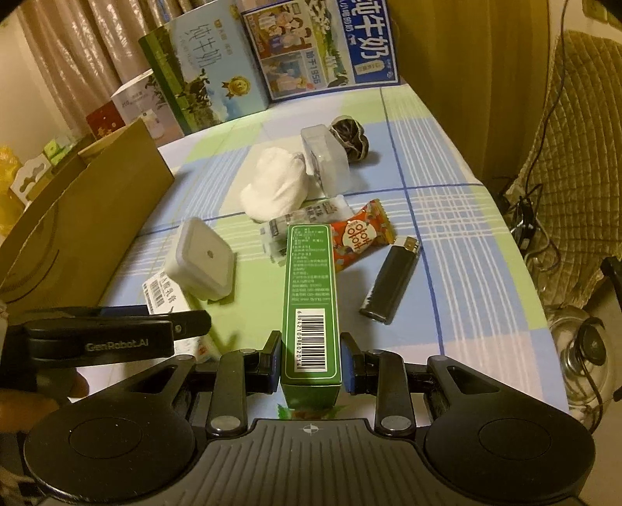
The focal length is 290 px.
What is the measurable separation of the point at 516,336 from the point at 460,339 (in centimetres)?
4.5

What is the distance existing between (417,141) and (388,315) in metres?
0.262

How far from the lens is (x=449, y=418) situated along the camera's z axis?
55 mm

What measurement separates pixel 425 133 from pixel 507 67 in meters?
0.488

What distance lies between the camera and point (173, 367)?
8.2cm

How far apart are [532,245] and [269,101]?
2.253 ft

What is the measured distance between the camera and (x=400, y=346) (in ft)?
0.625

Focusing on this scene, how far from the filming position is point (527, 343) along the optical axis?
0.161 m

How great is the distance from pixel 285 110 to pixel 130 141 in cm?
30.3

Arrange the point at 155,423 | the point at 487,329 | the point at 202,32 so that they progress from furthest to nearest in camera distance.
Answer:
the point at 202,32 → the point at 487,329 → the point at 155,423

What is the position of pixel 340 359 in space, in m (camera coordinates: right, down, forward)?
(0.012, 0.036, 0.114)

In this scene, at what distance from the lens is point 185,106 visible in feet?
1.686

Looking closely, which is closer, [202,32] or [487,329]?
[487,329]

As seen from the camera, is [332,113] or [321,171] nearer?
[321,171]

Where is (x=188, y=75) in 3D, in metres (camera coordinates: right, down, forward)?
(-0.247, -0.394, 0.457)

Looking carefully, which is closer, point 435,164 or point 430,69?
point 435,164

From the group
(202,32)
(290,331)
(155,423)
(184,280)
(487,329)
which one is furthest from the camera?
(202,32)

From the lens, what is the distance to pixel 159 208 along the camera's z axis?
397 millimetres

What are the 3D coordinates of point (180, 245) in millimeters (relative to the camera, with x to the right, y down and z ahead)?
(-106, -20, 220)

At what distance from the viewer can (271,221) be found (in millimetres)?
274

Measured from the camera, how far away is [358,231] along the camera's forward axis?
0.780 ft

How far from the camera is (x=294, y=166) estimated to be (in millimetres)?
289

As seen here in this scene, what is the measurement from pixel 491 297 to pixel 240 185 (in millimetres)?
324
